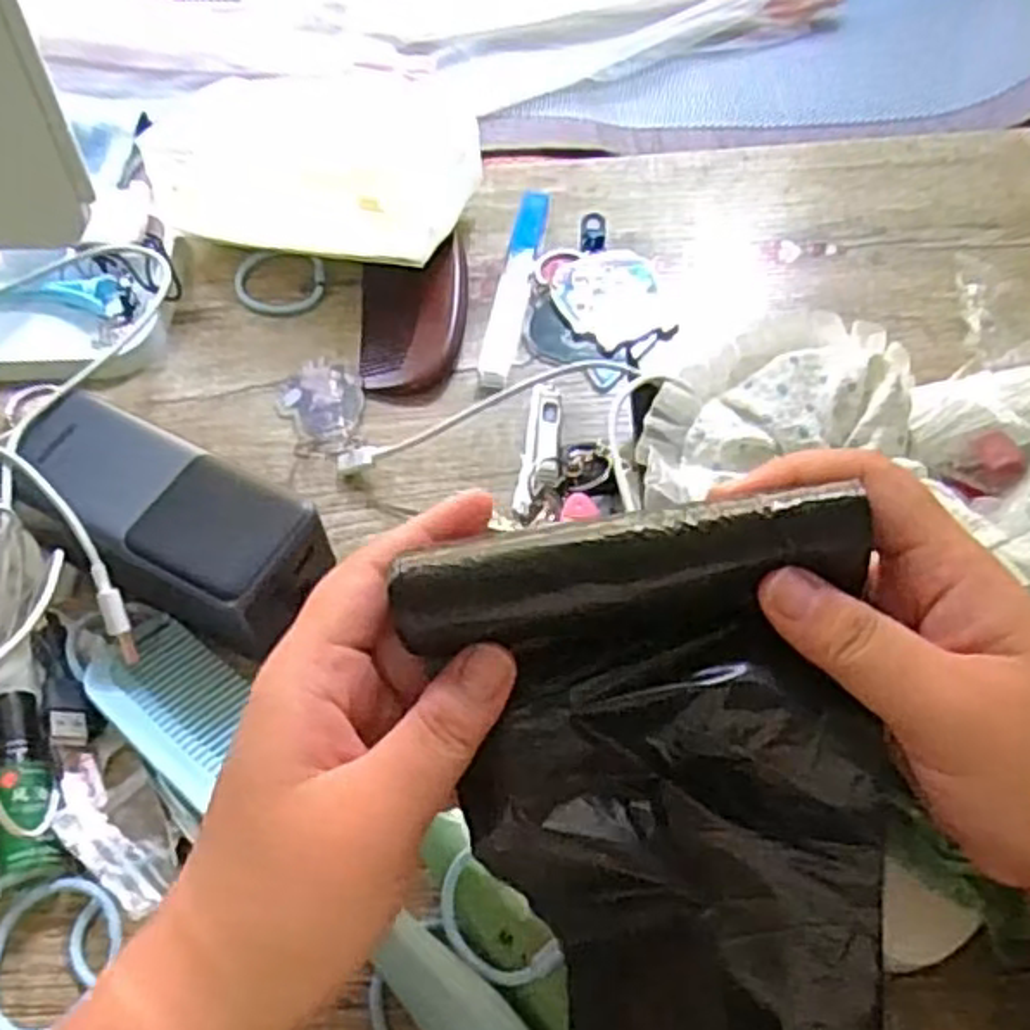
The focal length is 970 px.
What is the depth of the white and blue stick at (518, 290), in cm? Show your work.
Edge pixels: (539, 191), (489, 389)
Physical span ≈ 10.2 cm
Span in the image = √((539 − 489)² + (389 − 191)²) = 204 px
Distance = focal length × physical span ÷ span in the image = 970 × 10.2 ÷ 204 = 48.5 cm
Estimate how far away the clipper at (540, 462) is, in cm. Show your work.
Edge pixels: (553, 386), (528, 523)
Physical span ≈ 6.0 cm
Span in the image = √((553 − 528)² + (523 − 386)²) = 139 px
Distance = focal length × physical span ÷ span in the image = 970 × 6.0 ÷ 139 = 41.9 cm
